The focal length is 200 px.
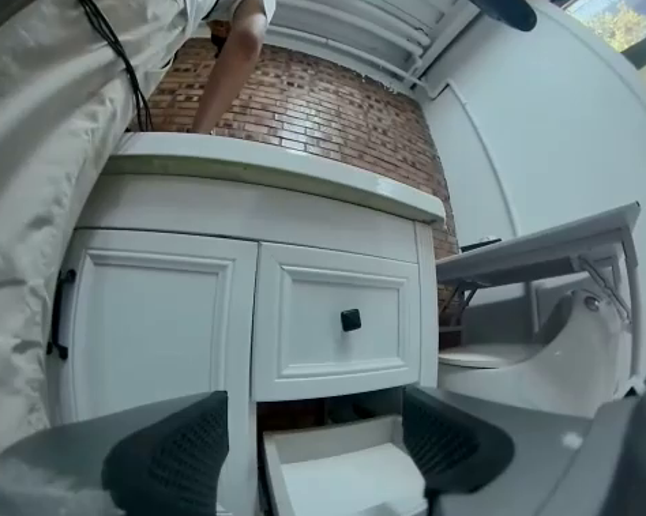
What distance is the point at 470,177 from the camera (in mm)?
1243

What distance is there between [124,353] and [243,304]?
174 millimetres

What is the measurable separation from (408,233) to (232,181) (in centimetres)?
32.8

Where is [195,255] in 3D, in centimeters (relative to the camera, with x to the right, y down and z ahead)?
(-16.9, -0.7, 24.7)

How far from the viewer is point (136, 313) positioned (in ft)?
0.653

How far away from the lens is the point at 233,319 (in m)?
0.242

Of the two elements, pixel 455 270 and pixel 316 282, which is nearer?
pixel 316 282

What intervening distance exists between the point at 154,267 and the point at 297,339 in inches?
8.61

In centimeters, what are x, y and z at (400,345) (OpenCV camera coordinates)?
(13.4, 14.7, 32.2)

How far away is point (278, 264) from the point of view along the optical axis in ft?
0.929

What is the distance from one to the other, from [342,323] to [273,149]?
279 mm

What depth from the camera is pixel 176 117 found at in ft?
2.661

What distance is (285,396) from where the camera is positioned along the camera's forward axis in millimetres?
233

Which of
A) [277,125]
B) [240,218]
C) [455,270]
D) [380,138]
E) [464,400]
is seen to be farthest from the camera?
[380,138]

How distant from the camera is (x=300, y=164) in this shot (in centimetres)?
29.9

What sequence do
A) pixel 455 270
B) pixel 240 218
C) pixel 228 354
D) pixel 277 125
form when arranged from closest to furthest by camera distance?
pixel 228 354 → pixel 240 218 → pixel 455 270 → pixel 277 125

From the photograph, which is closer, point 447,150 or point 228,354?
point 228,354

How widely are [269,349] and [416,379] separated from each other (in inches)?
10.50

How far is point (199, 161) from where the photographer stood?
25.6cm

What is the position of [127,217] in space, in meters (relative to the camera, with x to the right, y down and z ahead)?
(-0.277, -0.067, 0.224)

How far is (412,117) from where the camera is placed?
153.1cm

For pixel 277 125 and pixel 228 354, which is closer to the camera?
pixel 228 354

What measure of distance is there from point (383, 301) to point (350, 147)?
1.070 m
